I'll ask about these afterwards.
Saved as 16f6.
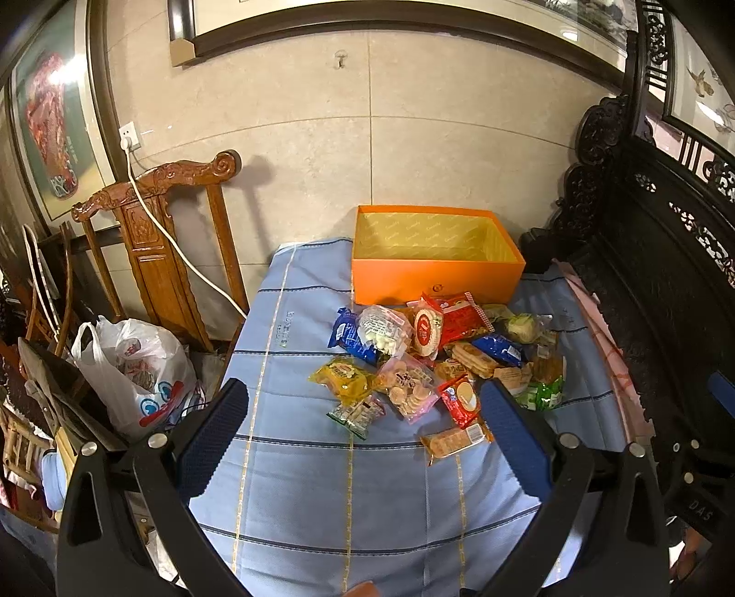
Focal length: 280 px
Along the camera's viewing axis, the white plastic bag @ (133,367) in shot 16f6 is 0.570 m out.
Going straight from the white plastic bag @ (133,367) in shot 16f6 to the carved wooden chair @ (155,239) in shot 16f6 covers 0.352 m.
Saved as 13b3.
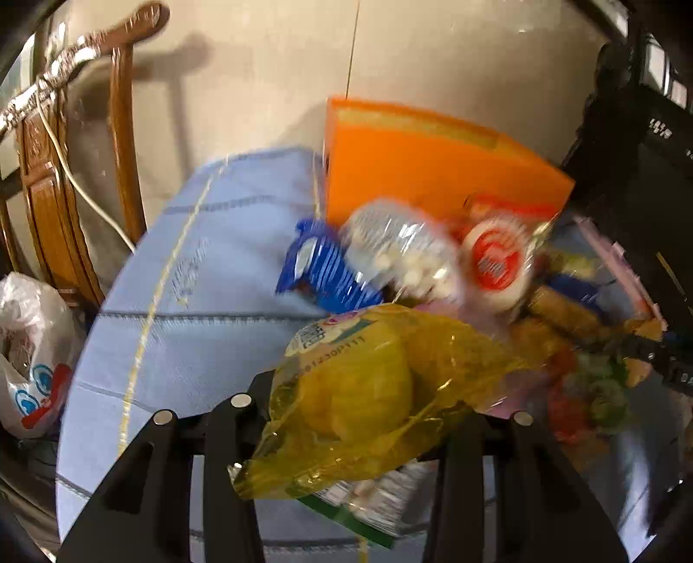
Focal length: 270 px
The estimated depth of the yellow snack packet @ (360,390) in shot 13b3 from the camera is 0.075 m.
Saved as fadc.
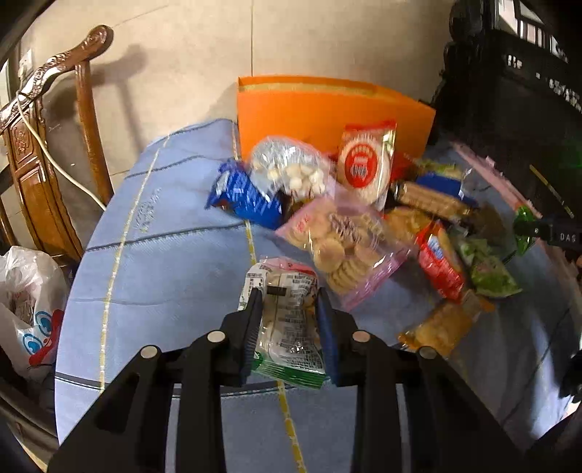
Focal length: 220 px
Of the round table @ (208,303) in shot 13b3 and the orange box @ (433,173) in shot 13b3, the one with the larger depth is the orange box.
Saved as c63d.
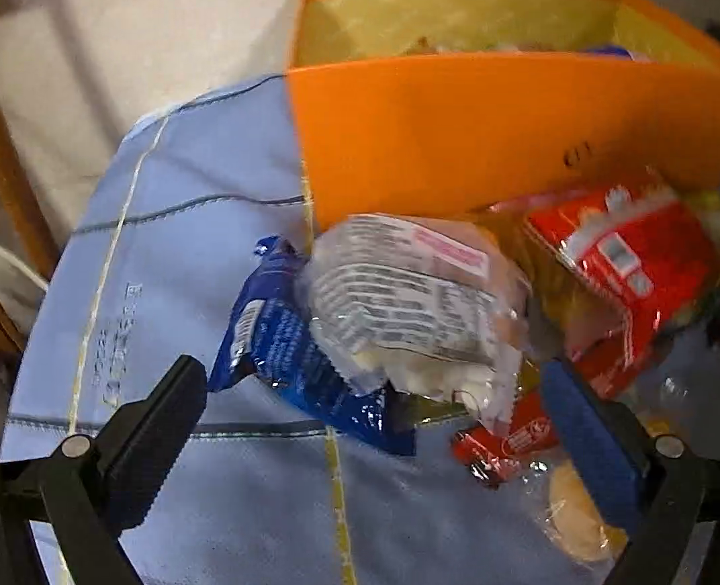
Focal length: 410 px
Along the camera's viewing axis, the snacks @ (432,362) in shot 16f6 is 0.436 m out.
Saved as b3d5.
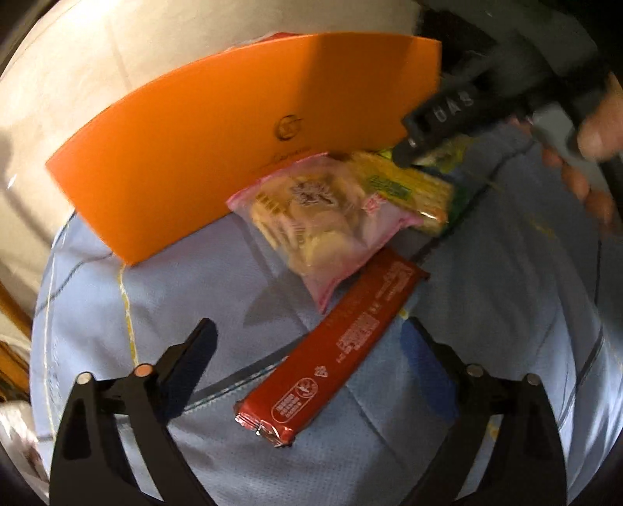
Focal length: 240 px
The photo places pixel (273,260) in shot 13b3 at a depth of 0.243 m.
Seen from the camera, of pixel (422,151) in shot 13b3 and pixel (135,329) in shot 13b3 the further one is pixel (422,151) in shot 13b3.
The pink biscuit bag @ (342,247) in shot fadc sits 0.181 m from the camera.
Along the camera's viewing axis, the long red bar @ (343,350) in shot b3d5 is 0.106 m out.
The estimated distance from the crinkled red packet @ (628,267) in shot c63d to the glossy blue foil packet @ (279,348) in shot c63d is 0.159 m.
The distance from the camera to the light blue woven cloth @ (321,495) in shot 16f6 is 0.325 m.
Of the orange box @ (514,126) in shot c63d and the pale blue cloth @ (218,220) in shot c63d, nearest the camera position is the orange box.
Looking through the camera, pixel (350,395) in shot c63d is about 0.178 m away.
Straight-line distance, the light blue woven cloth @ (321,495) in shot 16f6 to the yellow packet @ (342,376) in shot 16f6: 0.183 m.
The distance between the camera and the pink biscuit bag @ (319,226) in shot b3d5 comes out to 0.139 m.
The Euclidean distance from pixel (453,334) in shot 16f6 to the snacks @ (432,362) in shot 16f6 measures 0.061 m.
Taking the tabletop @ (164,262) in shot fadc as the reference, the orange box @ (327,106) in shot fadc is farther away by 0.060 m.
